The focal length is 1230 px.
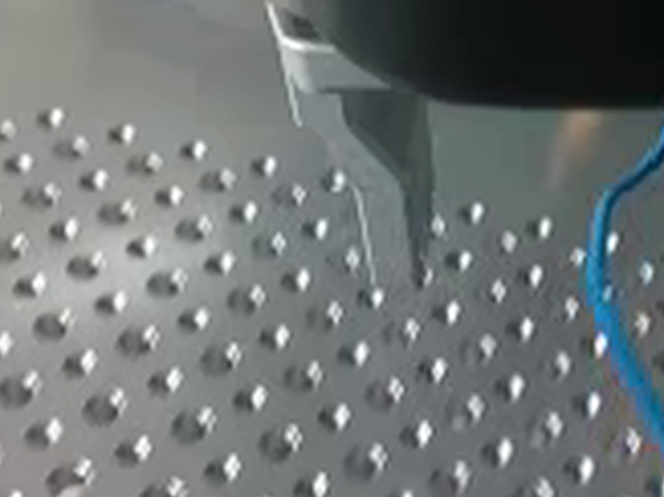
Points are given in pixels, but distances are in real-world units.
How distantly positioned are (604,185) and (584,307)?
51 millimetres

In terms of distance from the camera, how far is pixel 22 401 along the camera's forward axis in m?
0.300

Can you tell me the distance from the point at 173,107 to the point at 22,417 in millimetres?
111

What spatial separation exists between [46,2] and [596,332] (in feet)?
0.661

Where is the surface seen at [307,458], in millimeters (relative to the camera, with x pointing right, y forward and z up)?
(-5, 292, -48)

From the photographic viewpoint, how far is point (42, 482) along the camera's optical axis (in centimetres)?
28.6

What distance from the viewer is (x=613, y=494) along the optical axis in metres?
0.288

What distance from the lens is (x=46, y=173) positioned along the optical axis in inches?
13.81

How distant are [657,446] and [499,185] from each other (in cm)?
9.6

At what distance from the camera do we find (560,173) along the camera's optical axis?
14.37 inches

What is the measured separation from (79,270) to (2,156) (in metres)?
0.048

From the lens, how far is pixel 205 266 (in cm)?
33.1

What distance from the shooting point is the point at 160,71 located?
1.260 feet

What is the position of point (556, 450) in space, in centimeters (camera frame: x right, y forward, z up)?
(5.4, 29.6, -4.9)

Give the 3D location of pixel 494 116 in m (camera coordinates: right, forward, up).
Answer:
(0.050, 0.381, 0.041)

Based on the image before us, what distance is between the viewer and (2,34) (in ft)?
1.278

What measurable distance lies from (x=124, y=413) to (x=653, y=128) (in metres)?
0.186

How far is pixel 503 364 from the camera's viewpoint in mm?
313
